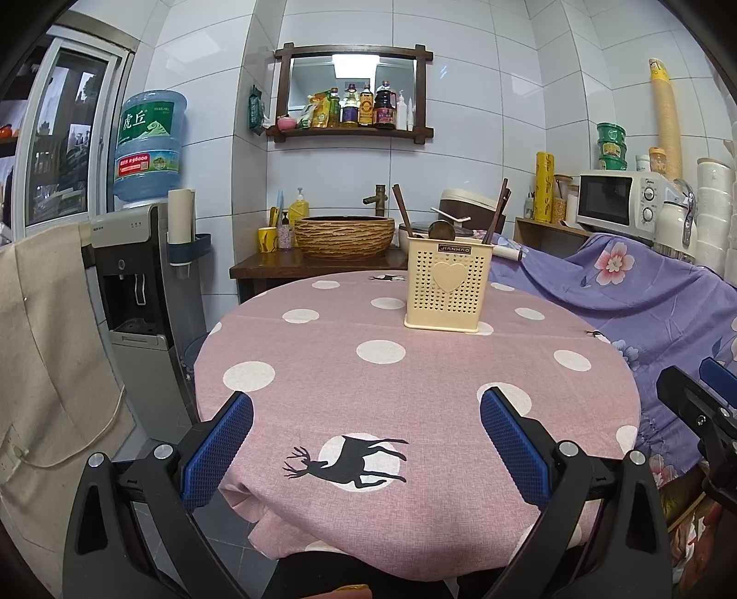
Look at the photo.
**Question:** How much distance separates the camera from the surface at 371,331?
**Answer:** 46.6 centimetres.

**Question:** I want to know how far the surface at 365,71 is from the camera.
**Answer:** 103.1 centimetres.

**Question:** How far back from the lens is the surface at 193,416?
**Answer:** 85.5 centimetres.

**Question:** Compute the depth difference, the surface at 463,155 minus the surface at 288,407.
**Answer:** 90.9 centimetres.

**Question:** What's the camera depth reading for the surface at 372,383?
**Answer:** 33.5 centimetres.

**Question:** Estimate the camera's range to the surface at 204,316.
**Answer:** 100.6 centimetres.

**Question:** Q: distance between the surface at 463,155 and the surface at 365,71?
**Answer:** 65.8 centimetres.

